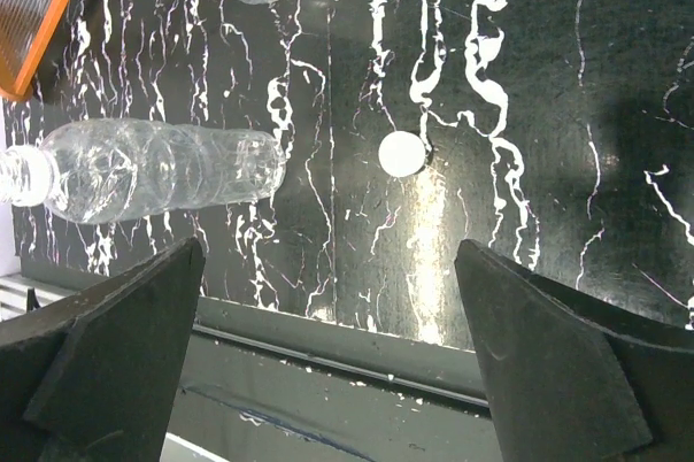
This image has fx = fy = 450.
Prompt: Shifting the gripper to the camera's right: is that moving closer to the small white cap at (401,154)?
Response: yes

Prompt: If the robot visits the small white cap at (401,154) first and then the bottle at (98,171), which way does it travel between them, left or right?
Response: left

